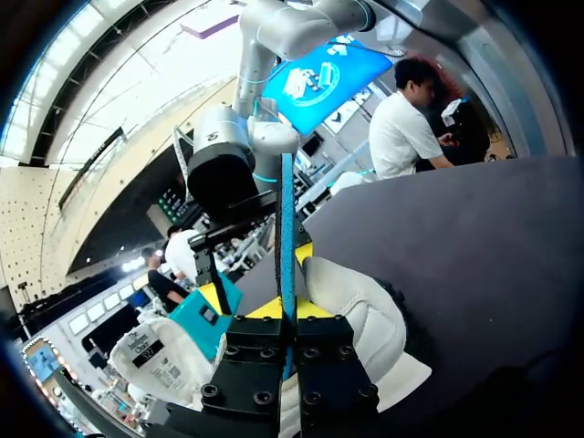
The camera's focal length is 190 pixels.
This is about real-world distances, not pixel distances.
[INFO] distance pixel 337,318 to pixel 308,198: 2.41 m.
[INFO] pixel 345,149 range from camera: 3.98 m.
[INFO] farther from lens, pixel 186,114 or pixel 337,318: Pixel 186,114.
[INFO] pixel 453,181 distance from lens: 0.24 m.
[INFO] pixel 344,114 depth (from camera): 3.33 m.
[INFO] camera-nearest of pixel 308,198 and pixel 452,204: Pixel 452,204.
